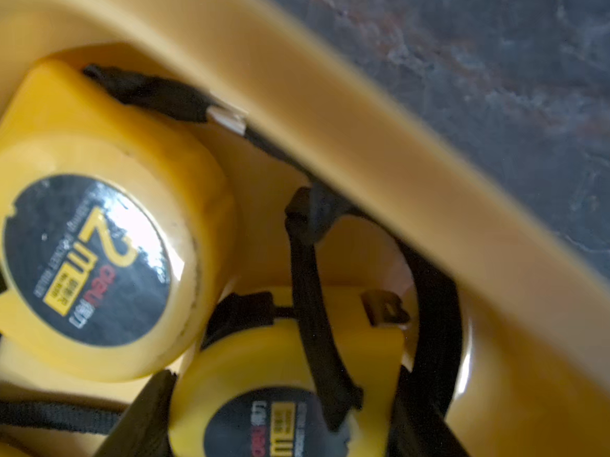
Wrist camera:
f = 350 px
1. The flat-lying yellow round-cased tape measure located at [278, 431] closer than pixel [158, 166]? Return a boolean.
False
2. depth of pixel [64, 399]
In centimetres, please.
11.9 cm.
3. What's the depth of pixel [349, 67] in this frame, in centimetres?
8.3 cm.
4. What's the distance to pixel [271, 191] from the camera position, in centimetres?
9.1 cm.
5. Looking at this photo, what's the depth of pixel [212, 408], in centimetres?
8.0 cm.
6. distance from camera to pixel [483, 142], in centimetres?
9.0 cm.
7. Find the real distance, not the image one, between pixel [483, 142] and the flat-lying yellow round-cased tape measure located at [278, 431]. In centimetres, please.
8.1 cm.
